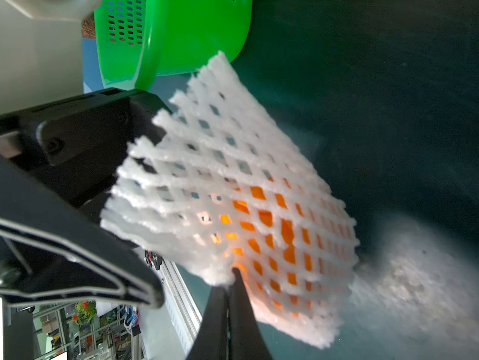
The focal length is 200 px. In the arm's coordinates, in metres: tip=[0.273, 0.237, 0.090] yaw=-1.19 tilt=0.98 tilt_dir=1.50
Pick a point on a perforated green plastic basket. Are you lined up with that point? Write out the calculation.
Perforated green plastic basket: pixel (158, 38)
Going straight down, the gripper lands at: (318, 239)
Error right in the image ≈ -0.061 m
Error up in the image ≈ 0.125 m
Image right, in the arm's axes = (cos(yaw), sin(yaw)) = (cos(-1.19), sin(-1.19)) = (0.372, -0.928)
Image up, in the arm's axes = (-sin(yaw), cos(yaw)) = (0.928, 0.372)
Move = error right × image right + error up × image up = -0.061 × (0.372, -0.928) + 0.125 × (0.928, 0.372) = (0.093, 0.103) m
New position = tip + move = (0.273, 0.237) + (0.093, 0.103) = (0.366, 0.340) m
Length of the move = √(0.093² + 0.103²) = 0.139 m
Lined up (within 0.02 m)? 0.139 ≥ 0.02, so no
